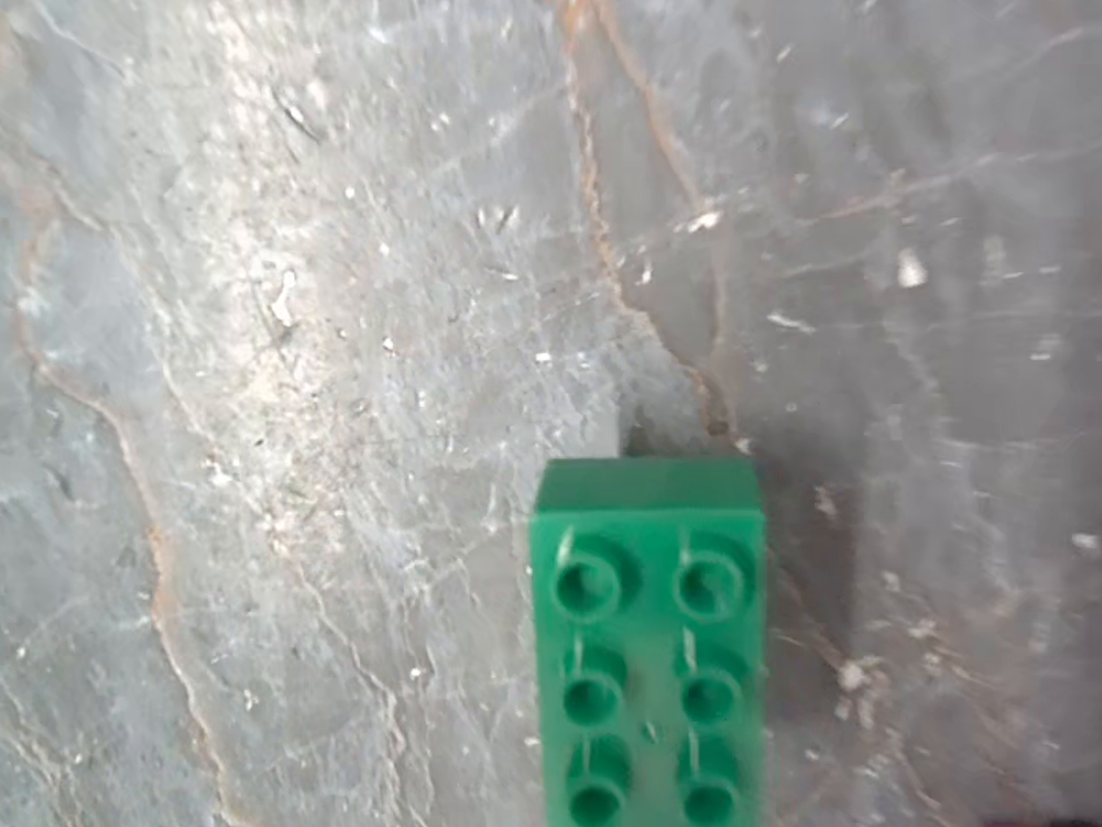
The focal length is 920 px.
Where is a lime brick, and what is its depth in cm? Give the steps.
Location: (648, 531)
Opposite edges: (541, 693), (761, 693)
Apparent size = 761 - 541 = 220 px
Actual size: about 3.0 cm
Depth = focal length * actual size / apparent size = 920 * 3.0 / 220 = 12.5 cm
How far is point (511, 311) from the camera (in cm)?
15.2
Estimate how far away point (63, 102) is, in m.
0.143
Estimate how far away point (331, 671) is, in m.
0.171
